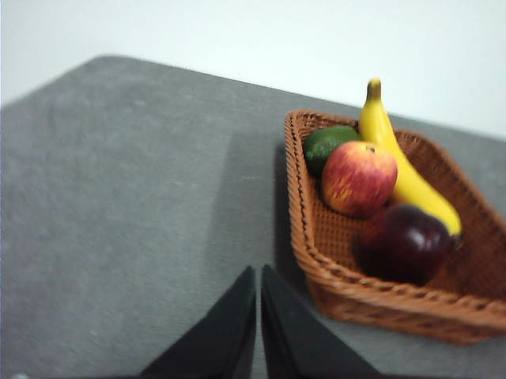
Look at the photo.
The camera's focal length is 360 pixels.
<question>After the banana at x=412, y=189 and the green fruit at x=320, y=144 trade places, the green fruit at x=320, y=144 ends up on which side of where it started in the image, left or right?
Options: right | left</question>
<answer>right</answer>
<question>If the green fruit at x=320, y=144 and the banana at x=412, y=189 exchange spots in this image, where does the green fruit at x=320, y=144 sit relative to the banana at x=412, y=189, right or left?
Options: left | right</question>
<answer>right</answer>
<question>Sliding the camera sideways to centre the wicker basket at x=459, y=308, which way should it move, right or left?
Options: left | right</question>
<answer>right</answer>
